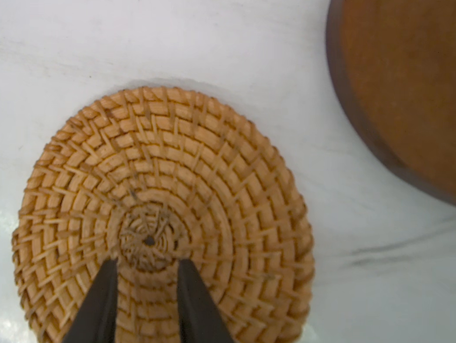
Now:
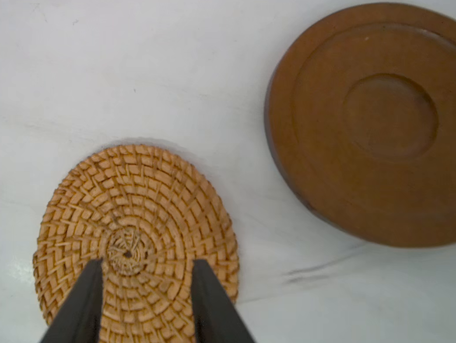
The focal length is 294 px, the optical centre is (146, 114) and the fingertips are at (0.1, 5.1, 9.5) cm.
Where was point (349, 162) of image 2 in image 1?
out of view
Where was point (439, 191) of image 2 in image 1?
out of view
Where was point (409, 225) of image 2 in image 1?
out of view
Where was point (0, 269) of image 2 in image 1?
out of view
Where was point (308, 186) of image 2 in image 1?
[396, 133]
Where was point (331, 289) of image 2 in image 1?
[413, 275]
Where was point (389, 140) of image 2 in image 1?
out of view
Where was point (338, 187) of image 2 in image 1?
[440, 133]
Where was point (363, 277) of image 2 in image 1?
out of view
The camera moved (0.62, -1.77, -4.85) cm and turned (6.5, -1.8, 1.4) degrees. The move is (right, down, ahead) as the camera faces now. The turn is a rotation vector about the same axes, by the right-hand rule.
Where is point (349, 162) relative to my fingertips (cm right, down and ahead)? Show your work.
Match in image 1: out of view, so can't triangulate
Depth ~ 14.1 cm
Right of the camera = (x - centre x) * depth / focal length = (349 - 146) * 14.1 / 294 = 9.7 cm
Down from the camera = (y - centre y) * depth / focal length = (162 - 114) * 14.1 / 294 = 2.3 cm
From the fingertips = (right, down, depth) - fingertips = (9.7, 2.3, 14.1) - (0.1, 5.1, 9.5) = (9.6, -2.8, 4.6) cm
Between the fingers? no
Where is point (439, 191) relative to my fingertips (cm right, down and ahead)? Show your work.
Match in image 1: out of view, so can't triangulate
Depth ~ 13.1 cm
Right of the camera ~ 13.1 cm
Down from the camera ~ 3.2 cm
From the fingertips = (right, down, depth) - fingertips = (13.1, 3.2, 13.1) - (0.1, 5.1, 9.5) = (13.0, -1.9, 3.6) cm
Between the fingers? no
